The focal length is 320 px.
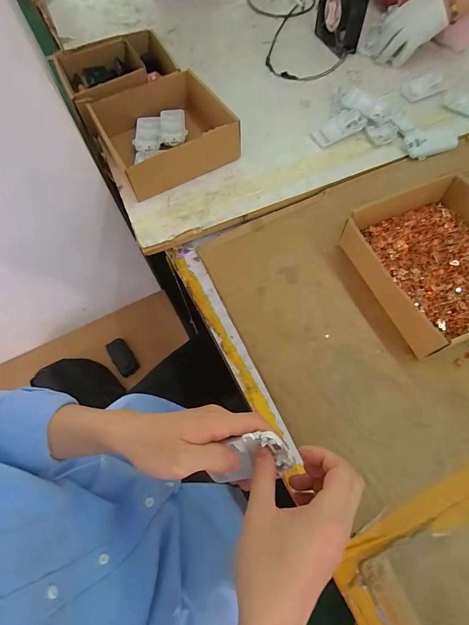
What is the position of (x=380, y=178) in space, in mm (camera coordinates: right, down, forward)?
(250, -229, 540)

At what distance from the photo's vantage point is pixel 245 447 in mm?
295

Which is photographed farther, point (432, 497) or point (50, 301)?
point (50, 301)

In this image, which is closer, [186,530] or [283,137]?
[186,530]

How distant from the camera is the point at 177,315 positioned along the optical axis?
908 millimetres

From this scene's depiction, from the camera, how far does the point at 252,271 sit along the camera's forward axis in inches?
19.29

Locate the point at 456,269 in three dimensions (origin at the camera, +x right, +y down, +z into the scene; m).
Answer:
(0.315, -0.061, 0.449)

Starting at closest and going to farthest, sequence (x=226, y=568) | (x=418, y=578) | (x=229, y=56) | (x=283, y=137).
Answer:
1. (x=418, y=578)
2. (x=226, y=568)
3. (x=283, y=137)
4. (x=229, y=56)

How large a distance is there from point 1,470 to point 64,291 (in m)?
0.536

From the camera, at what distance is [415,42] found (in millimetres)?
621

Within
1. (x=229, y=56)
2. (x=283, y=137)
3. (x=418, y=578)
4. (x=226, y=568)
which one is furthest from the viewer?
(x=229, y=56)

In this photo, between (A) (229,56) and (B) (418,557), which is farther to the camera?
(A) (229,56)

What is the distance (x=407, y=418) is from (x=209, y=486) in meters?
0.301

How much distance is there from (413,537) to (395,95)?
71.7 centimetres

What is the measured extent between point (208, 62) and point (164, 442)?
2.579ft

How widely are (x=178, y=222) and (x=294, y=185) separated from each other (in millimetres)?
205

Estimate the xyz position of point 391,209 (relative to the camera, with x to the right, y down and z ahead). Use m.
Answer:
(0.229, -0.149, 0.459)

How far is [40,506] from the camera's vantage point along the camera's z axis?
0.318 meters

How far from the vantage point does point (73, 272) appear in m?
0.722

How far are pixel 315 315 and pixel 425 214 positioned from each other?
0.228 meters

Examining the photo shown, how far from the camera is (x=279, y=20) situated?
2.457 ft

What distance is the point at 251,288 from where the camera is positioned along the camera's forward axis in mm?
476

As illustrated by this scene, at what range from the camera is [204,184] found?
545 millimetres
